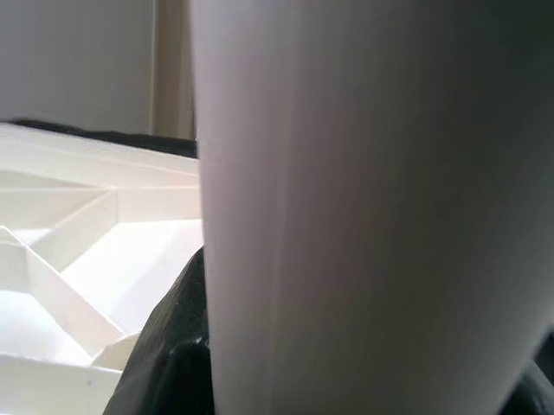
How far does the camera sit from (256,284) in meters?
0.060

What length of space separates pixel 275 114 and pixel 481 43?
1.05 inches

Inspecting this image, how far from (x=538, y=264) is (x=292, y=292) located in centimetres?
4.1

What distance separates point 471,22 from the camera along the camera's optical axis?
3.9cm

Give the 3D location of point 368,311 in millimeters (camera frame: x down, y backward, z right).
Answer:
(17, -56, 15)

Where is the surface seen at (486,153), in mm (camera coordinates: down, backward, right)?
(-6, -45, 27)

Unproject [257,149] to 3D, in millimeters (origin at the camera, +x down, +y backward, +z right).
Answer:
(-8, -54, -3)

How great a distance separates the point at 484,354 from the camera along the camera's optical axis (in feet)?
0.201

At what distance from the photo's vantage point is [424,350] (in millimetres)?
59

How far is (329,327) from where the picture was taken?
0.058 m

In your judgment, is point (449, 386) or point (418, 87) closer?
point (418, 87)

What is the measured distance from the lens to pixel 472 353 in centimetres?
6.1

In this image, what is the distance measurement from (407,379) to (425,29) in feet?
0.185

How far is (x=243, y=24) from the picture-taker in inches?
1.94

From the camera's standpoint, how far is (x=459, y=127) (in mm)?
44

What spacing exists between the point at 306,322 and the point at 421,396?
0.089ft

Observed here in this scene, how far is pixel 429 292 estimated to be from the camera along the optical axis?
0.054 metres
